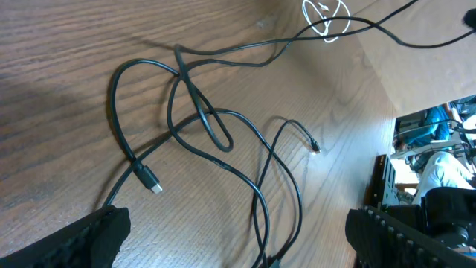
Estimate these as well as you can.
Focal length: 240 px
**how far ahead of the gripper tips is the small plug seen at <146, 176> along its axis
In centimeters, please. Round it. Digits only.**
11

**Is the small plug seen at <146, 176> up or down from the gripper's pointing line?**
down

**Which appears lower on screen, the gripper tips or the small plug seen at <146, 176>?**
the gripper tips

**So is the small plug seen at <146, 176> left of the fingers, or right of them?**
left

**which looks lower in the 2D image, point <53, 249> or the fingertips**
point <53, 249>

